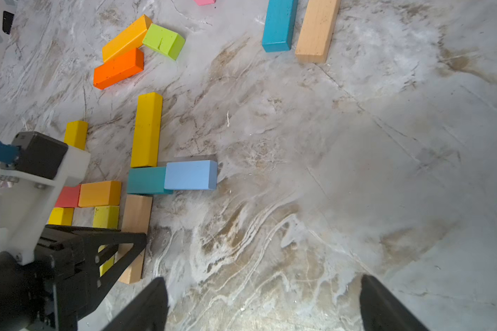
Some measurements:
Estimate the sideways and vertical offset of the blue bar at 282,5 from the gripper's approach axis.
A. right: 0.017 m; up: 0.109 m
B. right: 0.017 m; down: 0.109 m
A
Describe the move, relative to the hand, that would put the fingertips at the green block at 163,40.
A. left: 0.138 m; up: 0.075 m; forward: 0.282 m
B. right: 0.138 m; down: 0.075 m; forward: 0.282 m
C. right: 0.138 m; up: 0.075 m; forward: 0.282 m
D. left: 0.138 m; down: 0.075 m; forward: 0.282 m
A
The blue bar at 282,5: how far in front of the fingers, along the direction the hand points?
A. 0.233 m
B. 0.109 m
A
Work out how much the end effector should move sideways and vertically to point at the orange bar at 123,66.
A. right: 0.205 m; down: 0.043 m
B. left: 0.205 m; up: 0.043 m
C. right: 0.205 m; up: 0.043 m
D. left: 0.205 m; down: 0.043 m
B
